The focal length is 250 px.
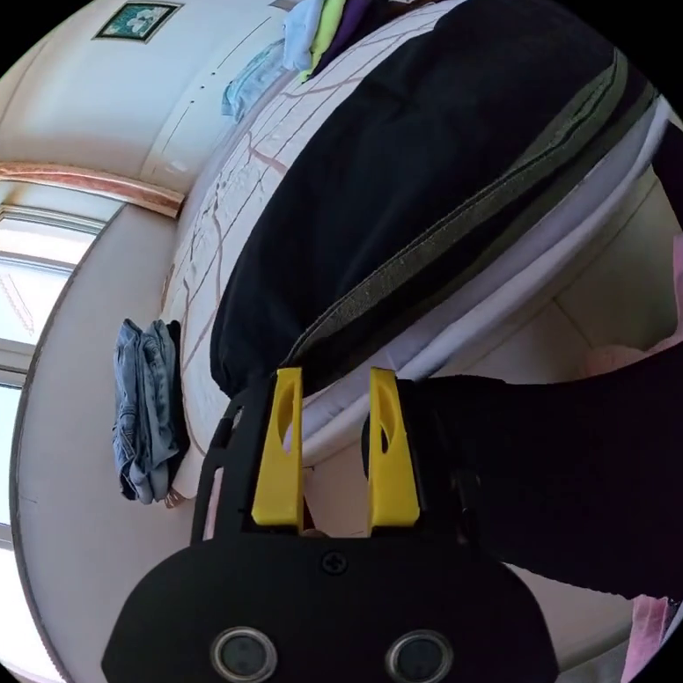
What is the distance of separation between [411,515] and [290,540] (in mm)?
35

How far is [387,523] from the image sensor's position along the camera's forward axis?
0.183 ft

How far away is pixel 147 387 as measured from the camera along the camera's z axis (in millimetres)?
487

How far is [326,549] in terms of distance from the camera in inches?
1.69

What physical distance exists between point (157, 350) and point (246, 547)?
0.735m

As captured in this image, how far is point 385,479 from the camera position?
0.220ft

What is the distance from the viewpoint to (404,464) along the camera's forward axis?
72 mm

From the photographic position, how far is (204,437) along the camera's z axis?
42.5cm

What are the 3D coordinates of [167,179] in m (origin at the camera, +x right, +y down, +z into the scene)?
(-1.615, -1.638, 1.748)

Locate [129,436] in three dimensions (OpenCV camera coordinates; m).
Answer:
(-0.473, 0.198, 0.394)

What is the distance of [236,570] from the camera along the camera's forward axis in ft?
0.117

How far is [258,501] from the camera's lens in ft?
0.192

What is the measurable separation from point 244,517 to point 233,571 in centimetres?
1.8

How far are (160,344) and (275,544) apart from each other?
762 mm

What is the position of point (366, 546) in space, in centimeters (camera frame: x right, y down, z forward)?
(0.7, 4.6, 4.4)

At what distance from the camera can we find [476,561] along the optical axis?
0.039 metres

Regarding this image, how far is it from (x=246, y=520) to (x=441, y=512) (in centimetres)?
5.6

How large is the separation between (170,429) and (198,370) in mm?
184
